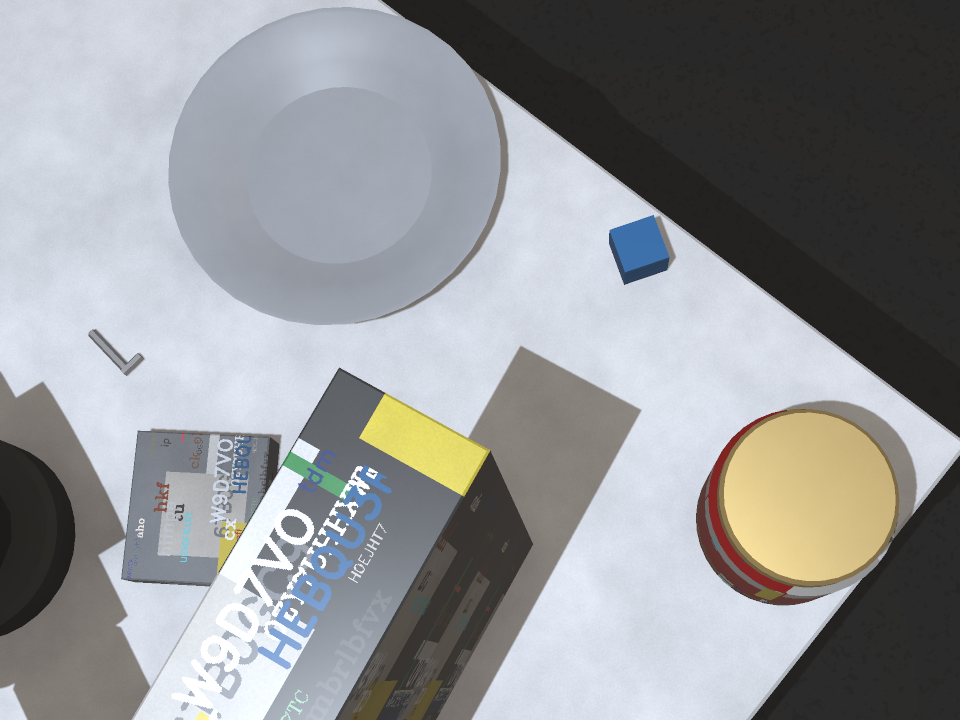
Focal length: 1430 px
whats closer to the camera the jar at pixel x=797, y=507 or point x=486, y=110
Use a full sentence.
Comparing how far the jar at pixel x=797, y=507 and point x=486, y=110 are from the camera, the nearer is the jar at pixel x=797, y=507.

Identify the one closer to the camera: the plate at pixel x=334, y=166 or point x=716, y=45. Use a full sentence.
The plate at pixel x=334, y=166 and point x=716, y=45 differ in depth, and the closer of them is the plate at pixel x=334, y=166.

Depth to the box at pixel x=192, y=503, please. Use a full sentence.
From where the picture was taken, the box at pixel x=192, y=503 is about 753 mm away.

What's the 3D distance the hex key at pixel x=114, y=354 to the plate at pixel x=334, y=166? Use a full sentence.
Measured point to point, the hex key at pixel x=114, y=354 and the plate at pixel x=334, y=166 are 162 mm apart.

